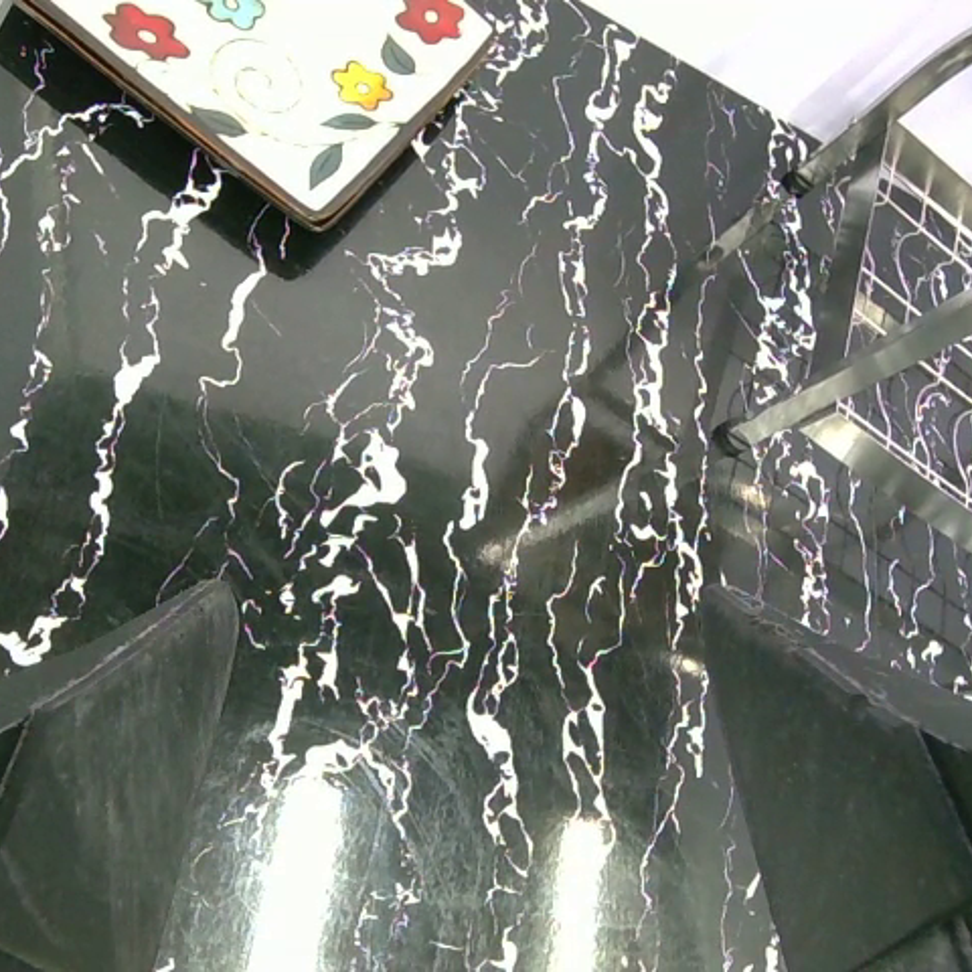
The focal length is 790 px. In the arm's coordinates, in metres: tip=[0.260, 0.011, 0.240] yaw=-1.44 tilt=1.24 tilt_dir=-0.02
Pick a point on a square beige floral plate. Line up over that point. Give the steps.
Square beige floral plate: at (306, 92)
Going straight down, the gripper lands at: (259, 695)
Gap right in the picture ~ -0.013 m (measured parallel to the ground, though from here the point appears right of the landing spot)
Gap up in the picture ~ 0.316 m
Picture right, in the arm's axes = (cos(yaw), sin(yaw)) = (cos(-1.44), sin(-1.44)) = (0.130, -0.991)
Picture up, in the arm's axes = (-sin(yaw), cos(yaw)) = (0.991, 0.130)
Move = gap right * picture right + gap up * picture up = -0.013 * (0.130, -0.991) + 0.316 * (0.991, 0.130) = (0.311, 0.054) m
Goal = tip + move = (0.260, 0.011) + (0.311, 0.054) = (0.571, 0.065) m
Distance to move = sqrt(0.311**2 + 0.054**2) = 0.316 m
Lined up to begin with (within 0.02 m)? 0.316 >= 0.02, so no
